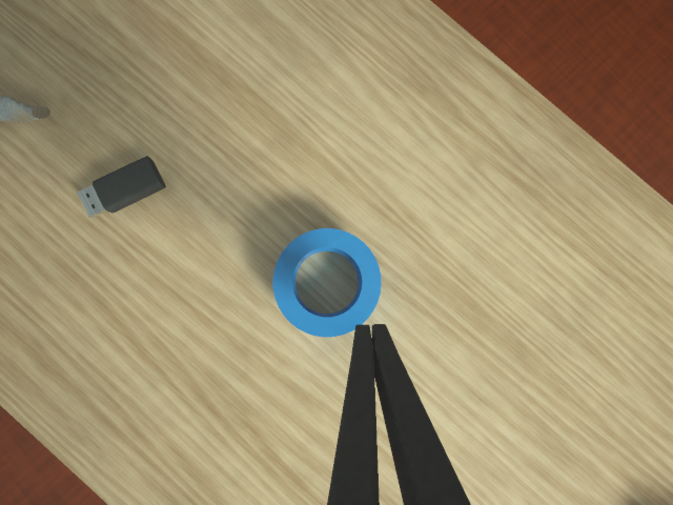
<question>Not the pixel distance, the real one: how far is the point at <218, 271> from the plug located at <122, 187>?</question>
<answer>About 6.1 cm.</answer>
<question>Could you estimate how far the plug located at <122, 187> is from the camera?</question>
<answer>About 17.3 cm.</answer>
<question>Determine whether the point at <218, 271> is located at a distance greater than 10 cm from the camera. True or false?</question>
<answer>True.</answer>
<question>distance camera the point at <273, 38></question>
<answer>About 19.2 cm.</answer>
<question>I wonder if the point at <582, 24> is further away from the camera than the point at <105, 195>. True or false?</question>
<answer>True.</answer>
<question>distance from camera to the point at <166, 37>?</question>
<answer>About 18.9 cm.</answer>
<question>In this picture, how far from the camera is the point at <545, 182>?</question>
<answer>About 19.1 cm.</answer>
<question>I'd like the distance from the camera to the point at <496, 112>.</question>
<answer>About 19.4 cm.</answer>
